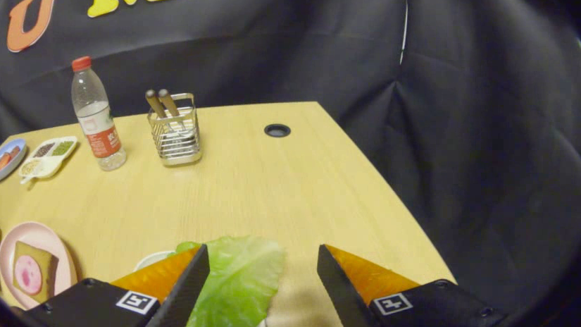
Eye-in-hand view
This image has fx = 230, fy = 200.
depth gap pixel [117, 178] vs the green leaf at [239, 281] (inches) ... 4.7
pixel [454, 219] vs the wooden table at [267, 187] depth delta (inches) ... 8.4
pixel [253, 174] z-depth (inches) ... 14.3
